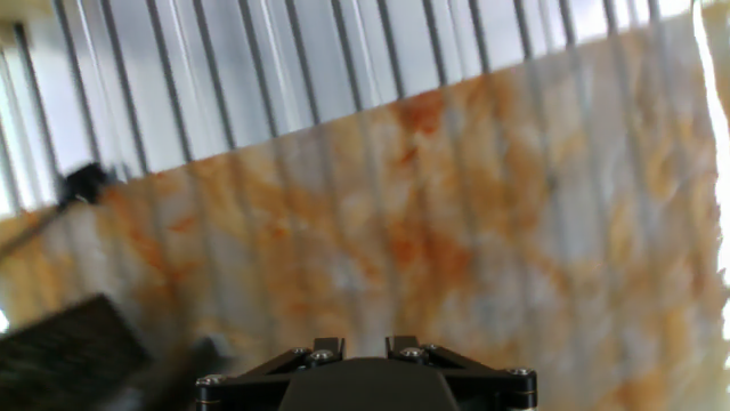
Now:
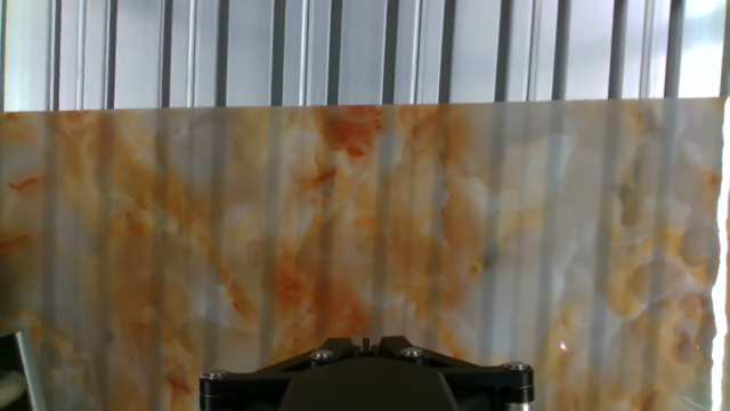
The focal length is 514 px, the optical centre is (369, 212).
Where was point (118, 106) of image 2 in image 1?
[239, 145]
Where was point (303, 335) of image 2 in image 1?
[422, 282]
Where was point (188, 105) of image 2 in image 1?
[293, 129]
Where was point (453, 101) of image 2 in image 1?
[492, 67]
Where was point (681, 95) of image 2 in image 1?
[663, 18]
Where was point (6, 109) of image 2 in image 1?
[153, 170]
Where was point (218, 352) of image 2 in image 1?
[361, 311]
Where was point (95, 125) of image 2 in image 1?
[225, 164]
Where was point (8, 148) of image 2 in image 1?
[160, 200]
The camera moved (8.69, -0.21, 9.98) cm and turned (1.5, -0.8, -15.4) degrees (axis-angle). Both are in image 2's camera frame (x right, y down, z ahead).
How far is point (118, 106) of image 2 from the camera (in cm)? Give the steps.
In image 1: (239, 145)
Lens distortion: small
Corrected for the turn = (239, 145) rotated by (-1.5, 0.8, 15.4) degrees = (267, 128)
Shift in x = 267 - 118 = 149 px
Pixels from centre = 267 - 369 = -102 px
Depth = (focal length · move right - pixels from centre · move ahead) / shift = (514 · 8.69 - (-102) · 9.98) / 149 = (4466.66 - (-1017.96)) / 149 = 5484.62 / 149 = 36.8 cm
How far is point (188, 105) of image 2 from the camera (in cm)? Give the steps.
In image 1: (293, 129)
Lens distortion: small
Corrected for the turn = (293, 129) rotated by (-1.5, 0.8, 15.4) degrees = (323, 127)
Shift in x = 323 - 188 = 135 px
Pixels from centre = 323 - 369 = -46 px
Depth = (focal length · move right - pixels from centre · move ahead) / shift = (514 · 8.69 - (-46) · 9.98) / 135 = (4466.66 - (-459.08)) / 135 = 4925.74 / 135 = 36.5 cm
